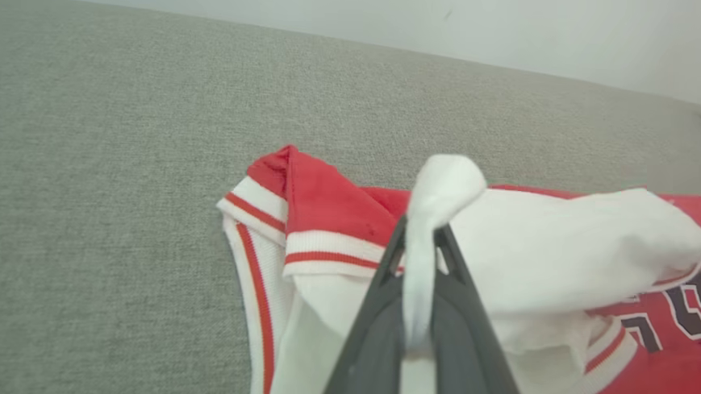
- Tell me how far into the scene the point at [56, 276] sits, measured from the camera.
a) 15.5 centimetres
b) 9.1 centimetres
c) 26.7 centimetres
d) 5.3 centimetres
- a
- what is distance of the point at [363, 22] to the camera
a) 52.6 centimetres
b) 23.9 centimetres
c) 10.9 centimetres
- a
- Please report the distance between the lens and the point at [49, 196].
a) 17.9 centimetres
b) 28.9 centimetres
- a
